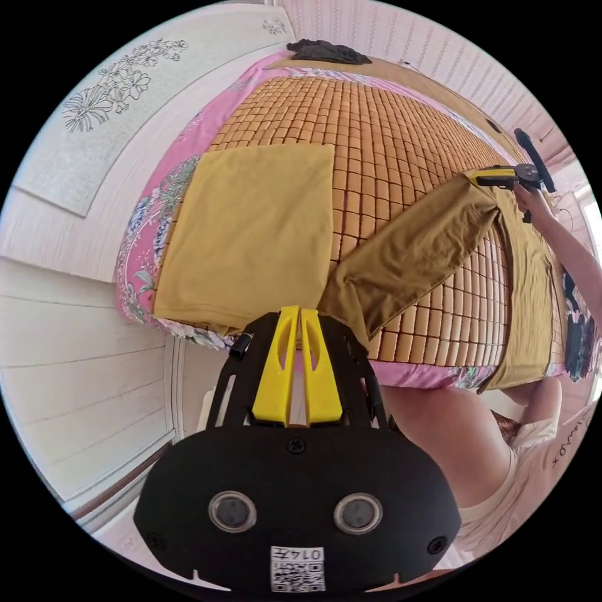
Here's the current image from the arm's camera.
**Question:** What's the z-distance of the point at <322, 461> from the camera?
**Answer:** 41mm

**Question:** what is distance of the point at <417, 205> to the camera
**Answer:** 232mm

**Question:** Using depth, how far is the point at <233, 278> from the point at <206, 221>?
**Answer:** 108mm

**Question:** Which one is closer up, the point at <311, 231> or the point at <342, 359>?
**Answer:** the point at <342, 359>

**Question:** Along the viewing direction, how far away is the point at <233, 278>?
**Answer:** 214mm

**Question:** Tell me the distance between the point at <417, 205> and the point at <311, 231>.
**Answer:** 195mm

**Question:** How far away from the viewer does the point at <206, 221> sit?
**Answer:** 222mm

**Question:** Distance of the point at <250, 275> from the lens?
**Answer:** 216mm

